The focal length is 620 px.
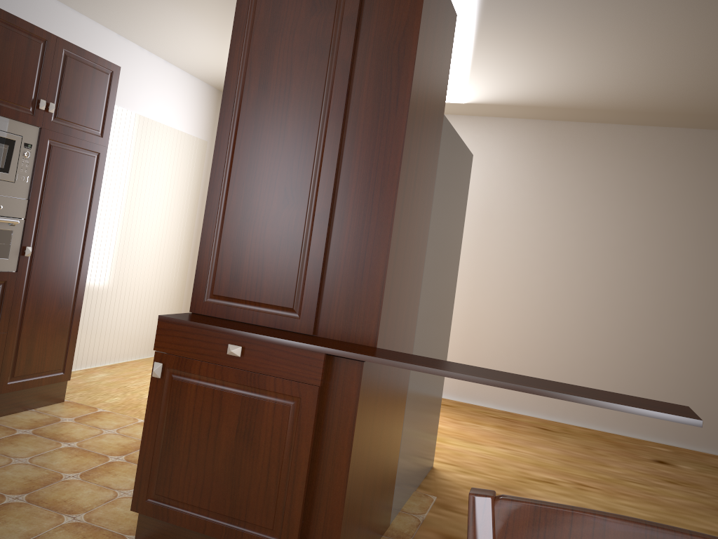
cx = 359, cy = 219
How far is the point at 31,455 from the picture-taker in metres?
2.79

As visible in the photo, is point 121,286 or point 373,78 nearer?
point 373,78

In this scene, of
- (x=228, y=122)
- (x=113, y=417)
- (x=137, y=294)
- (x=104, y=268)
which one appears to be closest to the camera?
(x=228, y=122)

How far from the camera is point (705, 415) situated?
468 centimetres

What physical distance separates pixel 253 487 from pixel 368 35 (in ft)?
5.15

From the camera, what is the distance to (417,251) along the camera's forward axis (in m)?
2.49

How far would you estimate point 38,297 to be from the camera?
3364 mm

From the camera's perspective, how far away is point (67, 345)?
3.61m

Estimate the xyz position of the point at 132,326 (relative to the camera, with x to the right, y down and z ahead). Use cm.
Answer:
(-184, 86, 502)

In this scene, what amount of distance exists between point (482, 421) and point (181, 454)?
307 centimetres

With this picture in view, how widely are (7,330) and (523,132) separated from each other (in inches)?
160

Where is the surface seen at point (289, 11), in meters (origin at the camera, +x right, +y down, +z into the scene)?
(-0.26, -0.77, 2.29)

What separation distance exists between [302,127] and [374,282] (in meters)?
0.61

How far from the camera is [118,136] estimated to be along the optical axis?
4628 millimetres

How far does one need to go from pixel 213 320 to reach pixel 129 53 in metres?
3.16

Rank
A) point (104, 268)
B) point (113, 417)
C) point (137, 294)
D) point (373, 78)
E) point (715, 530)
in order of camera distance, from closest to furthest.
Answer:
point (373, 78), point (715, 530), point (113, 417), point (104, 268), point (137, 294)

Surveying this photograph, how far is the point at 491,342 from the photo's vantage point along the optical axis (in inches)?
206

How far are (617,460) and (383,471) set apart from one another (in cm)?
243

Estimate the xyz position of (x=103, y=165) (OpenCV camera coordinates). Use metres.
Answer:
(-1.53, -0.33, 3.71)

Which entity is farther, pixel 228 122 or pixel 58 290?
pixel 58 290

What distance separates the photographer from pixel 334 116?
2195 mm

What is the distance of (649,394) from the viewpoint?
189 inches

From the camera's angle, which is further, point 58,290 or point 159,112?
point 159,112
